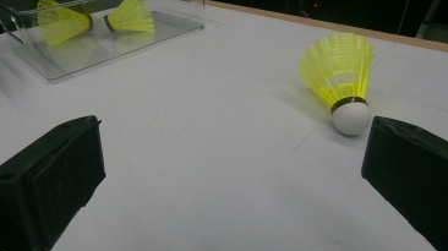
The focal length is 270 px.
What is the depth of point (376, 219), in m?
0.152
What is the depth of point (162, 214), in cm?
15.9
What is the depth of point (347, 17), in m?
1.536
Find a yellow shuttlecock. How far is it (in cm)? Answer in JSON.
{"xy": [333, 70], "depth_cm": 22.0}
